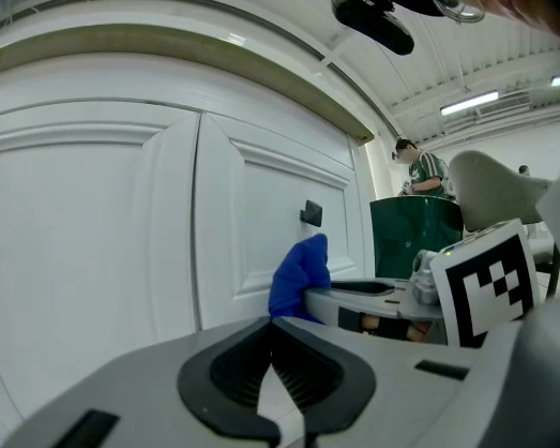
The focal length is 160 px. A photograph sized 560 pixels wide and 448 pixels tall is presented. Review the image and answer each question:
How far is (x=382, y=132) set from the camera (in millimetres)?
2627

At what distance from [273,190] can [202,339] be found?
16.4cm

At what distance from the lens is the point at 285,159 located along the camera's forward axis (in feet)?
0.667

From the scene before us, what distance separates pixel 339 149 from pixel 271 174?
19.0 cm

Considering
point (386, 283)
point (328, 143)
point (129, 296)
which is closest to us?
point (129, 296)

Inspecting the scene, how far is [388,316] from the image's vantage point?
0.308 feet

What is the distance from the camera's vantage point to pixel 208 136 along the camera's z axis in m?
0.147

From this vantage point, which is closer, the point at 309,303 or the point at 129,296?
the point at 129,296

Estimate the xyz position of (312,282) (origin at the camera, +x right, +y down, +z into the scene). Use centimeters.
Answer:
(3.4, 6.0, 15.8)

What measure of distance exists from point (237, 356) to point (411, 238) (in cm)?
87.7

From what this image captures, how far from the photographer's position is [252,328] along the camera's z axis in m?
0.084

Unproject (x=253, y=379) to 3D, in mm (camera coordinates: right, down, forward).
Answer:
(-15, 92, 70)

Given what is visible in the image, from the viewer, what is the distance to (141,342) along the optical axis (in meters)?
0.085

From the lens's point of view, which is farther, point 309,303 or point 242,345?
point 309,303

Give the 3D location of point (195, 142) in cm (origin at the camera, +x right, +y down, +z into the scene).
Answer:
(-8.1, -8.2, 14.0)

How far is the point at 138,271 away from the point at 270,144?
193 millimetres

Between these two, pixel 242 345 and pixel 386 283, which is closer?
pixel 242 345

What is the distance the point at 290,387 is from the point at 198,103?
0.868 feet

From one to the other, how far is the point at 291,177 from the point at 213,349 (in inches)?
7.95

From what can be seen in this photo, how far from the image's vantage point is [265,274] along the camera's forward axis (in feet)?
0.542

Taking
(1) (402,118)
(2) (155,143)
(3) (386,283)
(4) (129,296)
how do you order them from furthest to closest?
(1) (402,118) → (3) (386,283) → (2) (155,143) → (4) (129,296)

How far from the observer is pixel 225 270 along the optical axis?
13.8 cm

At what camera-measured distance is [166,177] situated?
0.396 feet
